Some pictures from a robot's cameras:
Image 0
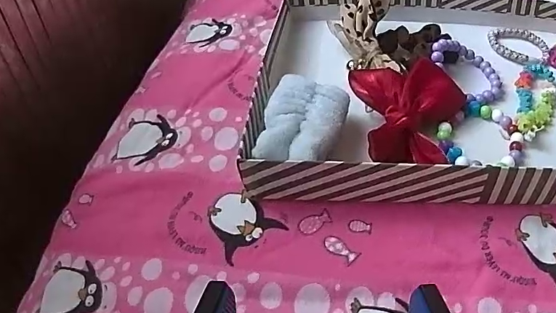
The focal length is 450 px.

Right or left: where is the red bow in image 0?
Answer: Right
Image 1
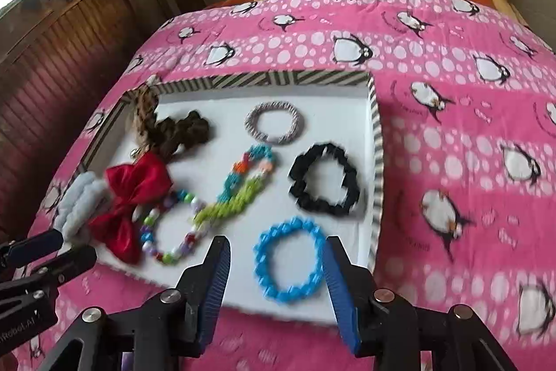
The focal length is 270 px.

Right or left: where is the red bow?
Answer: Left
